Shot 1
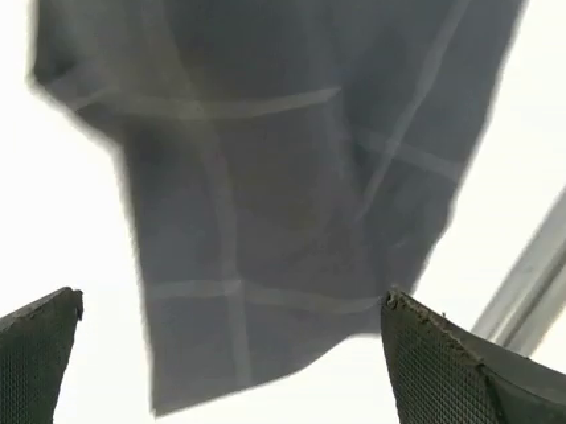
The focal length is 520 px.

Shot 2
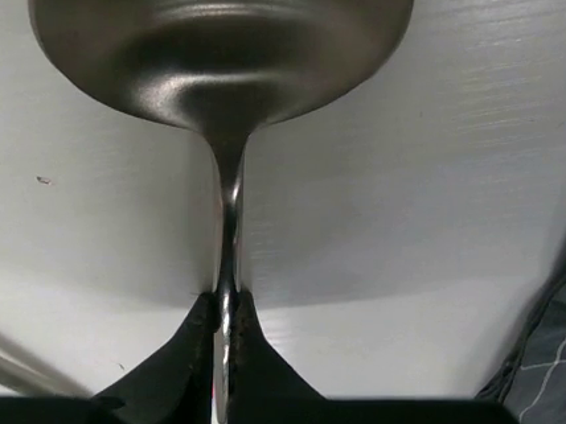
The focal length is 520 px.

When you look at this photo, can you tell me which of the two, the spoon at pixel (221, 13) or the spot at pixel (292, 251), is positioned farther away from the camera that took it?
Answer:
the spot at pixel (292, 251)
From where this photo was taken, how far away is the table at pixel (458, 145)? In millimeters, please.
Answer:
105 millimetres
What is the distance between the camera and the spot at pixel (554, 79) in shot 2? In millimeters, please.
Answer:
95 millimetres
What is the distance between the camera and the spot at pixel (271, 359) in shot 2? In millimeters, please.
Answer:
93 millimetres
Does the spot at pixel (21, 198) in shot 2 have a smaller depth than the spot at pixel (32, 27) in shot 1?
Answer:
yes
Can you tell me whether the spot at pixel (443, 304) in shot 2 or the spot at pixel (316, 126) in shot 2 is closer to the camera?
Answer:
the spot at pixel (316, 126) in shot 2
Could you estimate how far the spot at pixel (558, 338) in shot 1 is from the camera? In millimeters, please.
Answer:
347 millimetres
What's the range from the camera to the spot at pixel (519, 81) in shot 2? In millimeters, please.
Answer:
94 millimetres
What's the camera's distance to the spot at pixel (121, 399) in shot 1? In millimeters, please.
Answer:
303 millimetres
